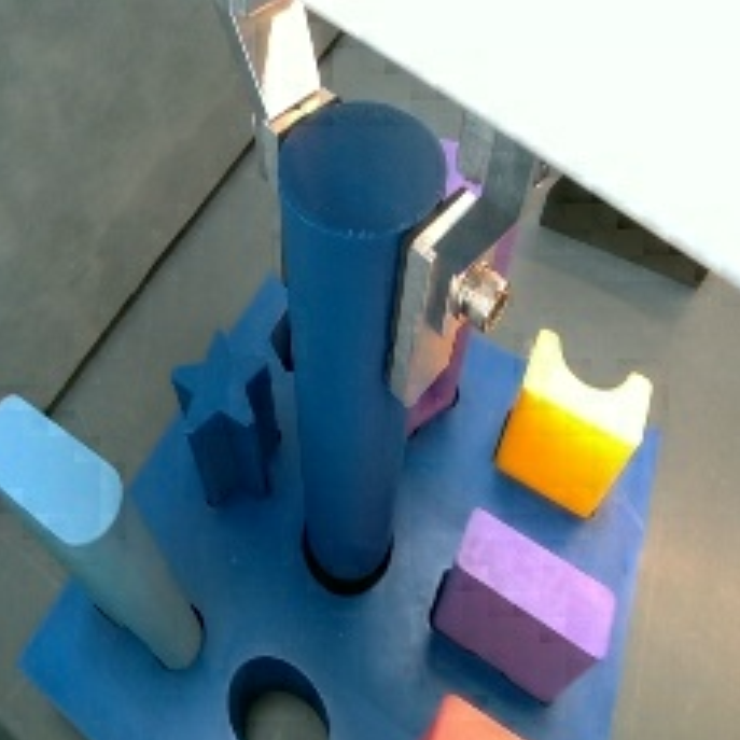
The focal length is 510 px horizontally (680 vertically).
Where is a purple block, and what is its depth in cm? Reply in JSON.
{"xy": [508, 602], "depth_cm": 17.5}
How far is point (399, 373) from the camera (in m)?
0.13
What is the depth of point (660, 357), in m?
0.34
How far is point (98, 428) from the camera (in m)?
0.34
